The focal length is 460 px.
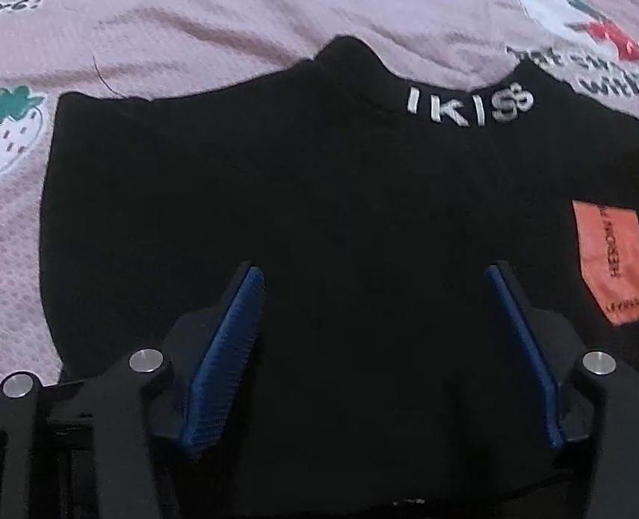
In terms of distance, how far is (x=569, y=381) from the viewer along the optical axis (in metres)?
0.073

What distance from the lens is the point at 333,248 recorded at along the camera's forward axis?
0.574 feet

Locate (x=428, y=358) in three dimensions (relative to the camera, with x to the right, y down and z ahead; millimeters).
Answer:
(36, 35, 153)

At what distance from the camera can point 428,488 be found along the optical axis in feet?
0.413

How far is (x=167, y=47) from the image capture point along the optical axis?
237 mm

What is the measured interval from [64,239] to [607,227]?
241 mm

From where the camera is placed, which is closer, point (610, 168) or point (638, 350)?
point (638, 350)

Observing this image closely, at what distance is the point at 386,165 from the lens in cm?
20.8

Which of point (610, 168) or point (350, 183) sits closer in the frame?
point (350, 183)

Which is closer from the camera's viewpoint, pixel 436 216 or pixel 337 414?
pixel 337 414

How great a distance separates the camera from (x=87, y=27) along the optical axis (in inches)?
9.38

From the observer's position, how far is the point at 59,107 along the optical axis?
0.174m

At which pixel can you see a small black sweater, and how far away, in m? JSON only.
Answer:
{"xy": [297, 223], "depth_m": 0.179}

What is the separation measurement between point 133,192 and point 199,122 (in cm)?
5.4

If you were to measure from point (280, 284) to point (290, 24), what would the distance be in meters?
0.183

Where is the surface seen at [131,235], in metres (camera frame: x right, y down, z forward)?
(-0.068, -0.006, 0.158)

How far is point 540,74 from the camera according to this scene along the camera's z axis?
262 mm

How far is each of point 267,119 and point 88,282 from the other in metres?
0.114
